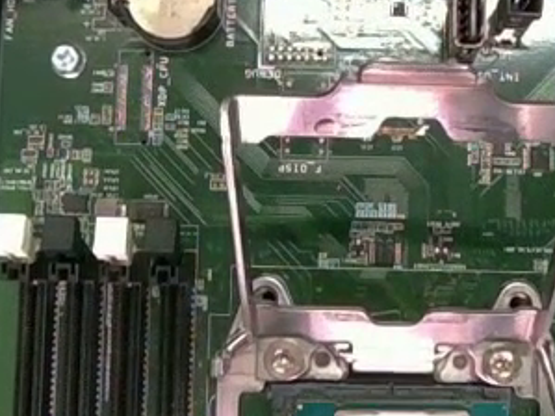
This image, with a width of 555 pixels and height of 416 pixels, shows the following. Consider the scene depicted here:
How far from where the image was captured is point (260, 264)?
6.50 inches

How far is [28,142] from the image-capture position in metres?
0.172

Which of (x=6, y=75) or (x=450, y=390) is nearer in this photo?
(x=450, y=390)

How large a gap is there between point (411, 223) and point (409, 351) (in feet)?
0.092

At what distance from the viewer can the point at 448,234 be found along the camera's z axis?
0.530ft

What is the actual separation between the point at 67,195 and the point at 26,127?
0.019 m

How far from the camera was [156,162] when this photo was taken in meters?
0.169

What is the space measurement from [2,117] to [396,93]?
97 mm

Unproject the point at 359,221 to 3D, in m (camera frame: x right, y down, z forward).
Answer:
(0.018, 0.003, 0.164)

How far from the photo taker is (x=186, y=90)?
0.169 meters

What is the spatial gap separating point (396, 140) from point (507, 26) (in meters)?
0.036

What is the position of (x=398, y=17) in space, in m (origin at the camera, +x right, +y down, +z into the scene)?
(0.028, -0.043, 0.166)

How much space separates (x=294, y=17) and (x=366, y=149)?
0.113ft

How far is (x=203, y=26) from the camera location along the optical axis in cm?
16.3

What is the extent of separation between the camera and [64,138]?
17.1cm

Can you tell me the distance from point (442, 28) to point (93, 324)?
0.333 ft

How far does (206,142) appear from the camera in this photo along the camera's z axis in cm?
16.8

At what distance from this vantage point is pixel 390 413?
15.3 centimetres

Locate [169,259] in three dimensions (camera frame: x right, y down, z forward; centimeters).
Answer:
(-2.2, 1.1, 15.7)
